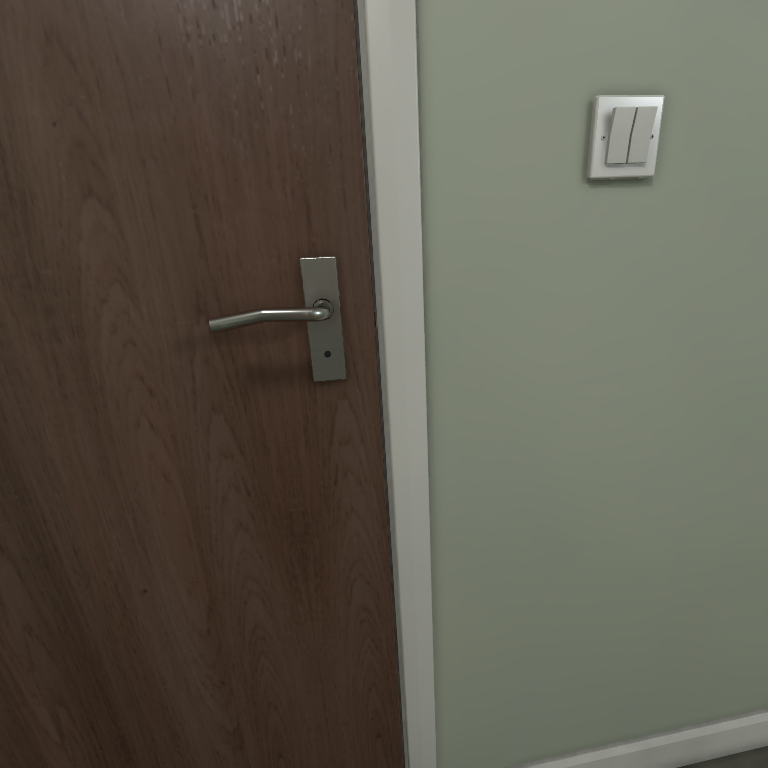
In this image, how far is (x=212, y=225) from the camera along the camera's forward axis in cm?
42.6

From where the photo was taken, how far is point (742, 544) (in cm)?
68.5

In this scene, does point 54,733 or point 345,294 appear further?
point 54,733

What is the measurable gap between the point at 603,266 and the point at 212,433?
549mm

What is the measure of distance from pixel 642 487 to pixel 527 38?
2.063 ft

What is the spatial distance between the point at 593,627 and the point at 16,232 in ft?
3.296

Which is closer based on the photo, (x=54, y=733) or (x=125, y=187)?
(x=125, y=187)

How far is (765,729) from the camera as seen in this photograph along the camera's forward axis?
837 mm

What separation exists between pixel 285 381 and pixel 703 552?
77.0 cm

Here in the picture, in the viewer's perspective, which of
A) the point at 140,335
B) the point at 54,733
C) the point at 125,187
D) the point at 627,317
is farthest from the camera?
the point at 54,733

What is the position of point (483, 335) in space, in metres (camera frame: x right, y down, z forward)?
(0.130, -0.064, 0.505)

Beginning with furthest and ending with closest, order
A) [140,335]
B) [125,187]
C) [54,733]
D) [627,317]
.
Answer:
[54,733]
[627,317]
[140,335]
[125,187]

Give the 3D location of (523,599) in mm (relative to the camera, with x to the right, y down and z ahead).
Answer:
(234, 361, 647)

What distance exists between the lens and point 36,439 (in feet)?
1.521

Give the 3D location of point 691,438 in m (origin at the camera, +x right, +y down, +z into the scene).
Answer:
(0.480, 0.085, 0.602)

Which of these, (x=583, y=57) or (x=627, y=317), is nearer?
(x=583, y=57)

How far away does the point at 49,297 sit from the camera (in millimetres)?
423

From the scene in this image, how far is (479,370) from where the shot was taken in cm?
51.9

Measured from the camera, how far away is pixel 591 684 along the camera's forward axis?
0.734 m

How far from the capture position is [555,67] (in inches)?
16.88

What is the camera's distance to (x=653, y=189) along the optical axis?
0.483m

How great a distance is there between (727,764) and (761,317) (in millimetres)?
972

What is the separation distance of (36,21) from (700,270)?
79.1cm
